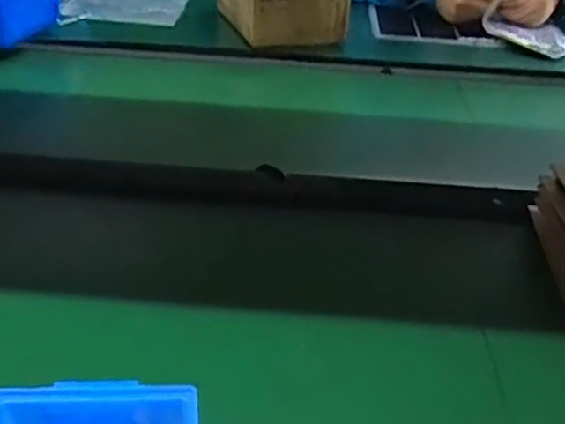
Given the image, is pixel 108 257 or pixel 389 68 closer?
pixel 108 257

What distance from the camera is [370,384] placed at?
0.51 m

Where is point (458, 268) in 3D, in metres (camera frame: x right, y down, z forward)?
(0.191, 0.062, 0.729)

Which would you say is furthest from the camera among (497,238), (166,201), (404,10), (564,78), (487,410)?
(404,10)

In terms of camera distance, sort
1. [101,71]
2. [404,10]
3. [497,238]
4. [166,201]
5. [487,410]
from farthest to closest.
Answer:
[404,10] → [101,71] → [166,201] → [497,238] → [487,410]

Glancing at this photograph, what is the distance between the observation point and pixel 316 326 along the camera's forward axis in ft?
1.81

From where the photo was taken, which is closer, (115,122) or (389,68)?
(115,122)

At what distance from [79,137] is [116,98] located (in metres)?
0.09

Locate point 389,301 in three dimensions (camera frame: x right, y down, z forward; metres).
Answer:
(0.127, 0.108, 0.791)

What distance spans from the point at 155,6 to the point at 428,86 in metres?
0.47

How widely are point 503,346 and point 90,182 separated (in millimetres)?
521

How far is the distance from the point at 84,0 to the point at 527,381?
2.984 ft

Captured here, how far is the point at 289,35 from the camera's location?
0.98 m

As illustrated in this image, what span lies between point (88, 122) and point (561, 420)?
685 millimetres

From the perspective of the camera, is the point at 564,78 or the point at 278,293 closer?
the point at 278,293

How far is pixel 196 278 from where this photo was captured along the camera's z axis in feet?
2.81

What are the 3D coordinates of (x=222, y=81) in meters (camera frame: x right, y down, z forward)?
(-0.081, -0.171, 0.895)

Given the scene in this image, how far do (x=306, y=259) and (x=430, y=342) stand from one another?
292 millimetres

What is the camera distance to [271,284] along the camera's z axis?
842 mm

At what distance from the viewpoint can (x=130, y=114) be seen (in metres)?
0.88

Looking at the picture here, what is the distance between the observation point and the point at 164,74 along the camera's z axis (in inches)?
35.78

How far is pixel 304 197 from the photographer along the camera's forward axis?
0.80 meters

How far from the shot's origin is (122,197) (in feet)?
2.72
